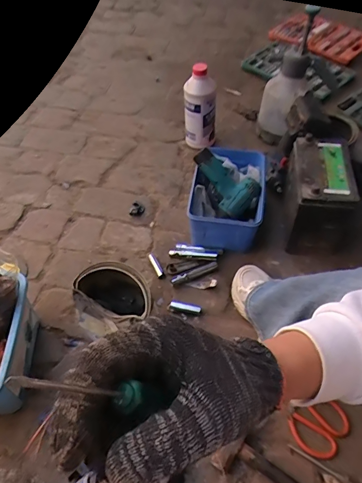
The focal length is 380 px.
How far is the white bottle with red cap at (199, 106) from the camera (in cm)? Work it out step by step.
Edge pixels: (199, 62), (199, 149)
Actual span ≈ 23.7 cm
Apparent span = 149 − 62 = 87 px
Depth = focal length × actual span ÷ apparent span = 380 × 23.7 ÷ 87 = 103.5 cm
